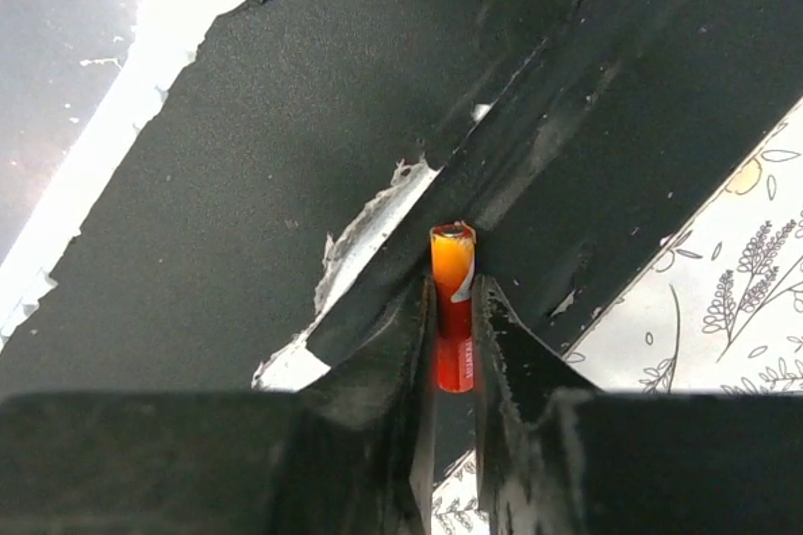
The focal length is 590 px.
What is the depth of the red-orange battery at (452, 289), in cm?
15.0
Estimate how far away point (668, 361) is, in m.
0.166
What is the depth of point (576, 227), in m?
0.149
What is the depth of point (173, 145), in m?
0.131
